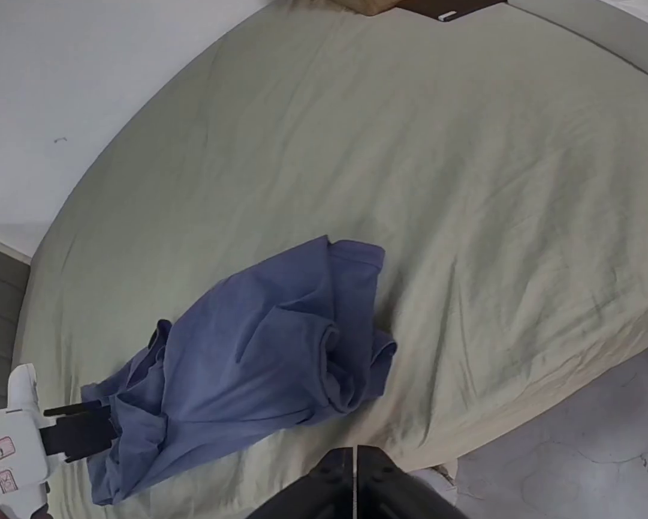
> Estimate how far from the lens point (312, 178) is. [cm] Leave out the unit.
36.3
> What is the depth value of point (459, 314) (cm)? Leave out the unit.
22.2
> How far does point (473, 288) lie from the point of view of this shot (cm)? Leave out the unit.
22.6
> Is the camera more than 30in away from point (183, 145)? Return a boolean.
false
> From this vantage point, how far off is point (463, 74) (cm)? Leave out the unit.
33.7
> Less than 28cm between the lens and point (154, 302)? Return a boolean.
false
